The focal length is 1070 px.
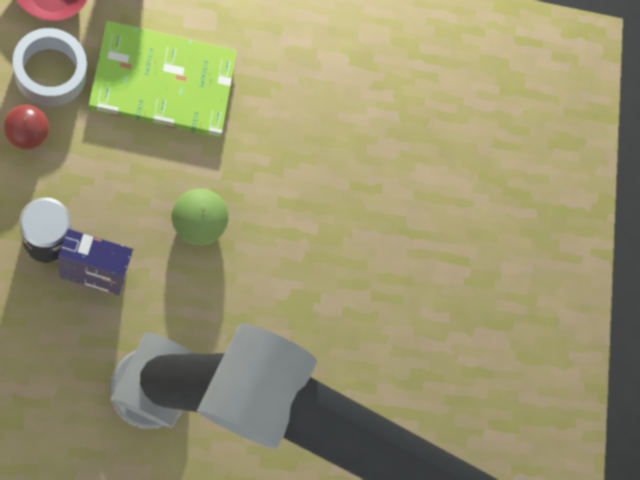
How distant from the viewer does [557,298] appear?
1.677 m

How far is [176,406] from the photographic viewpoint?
1223mm

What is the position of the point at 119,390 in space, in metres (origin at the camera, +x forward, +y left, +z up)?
(1.332, 0.249, -0.187)

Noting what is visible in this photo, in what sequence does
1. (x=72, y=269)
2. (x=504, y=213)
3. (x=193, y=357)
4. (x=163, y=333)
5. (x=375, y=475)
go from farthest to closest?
(x=504, y=213), (x=163, y=333), (x=72, y=269), (x=193, y=357), (x=375, y=475)

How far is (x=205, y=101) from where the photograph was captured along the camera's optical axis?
159.0cm

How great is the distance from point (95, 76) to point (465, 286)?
636mm

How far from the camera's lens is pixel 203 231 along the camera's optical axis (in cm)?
150.5

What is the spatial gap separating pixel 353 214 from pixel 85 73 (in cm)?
44.5

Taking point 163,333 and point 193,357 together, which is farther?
point 163,333

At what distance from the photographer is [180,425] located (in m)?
1.509

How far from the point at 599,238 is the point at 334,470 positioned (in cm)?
56.7

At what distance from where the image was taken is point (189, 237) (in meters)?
1.513

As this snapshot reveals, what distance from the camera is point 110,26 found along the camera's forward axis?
5.187 feet

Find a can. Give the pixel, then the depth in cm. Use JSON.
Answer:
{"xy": [44, 229], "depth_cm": 140.2}

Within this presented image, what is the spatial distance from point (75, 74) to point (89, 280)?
11.78 inches

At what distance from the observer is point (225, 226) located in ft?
5.016

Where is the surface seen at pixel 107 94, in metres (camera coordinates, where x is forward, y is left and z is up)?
(1.559, 0.309, 0.211)

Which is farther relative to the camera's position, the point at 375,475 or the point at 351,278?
the point at 351,278
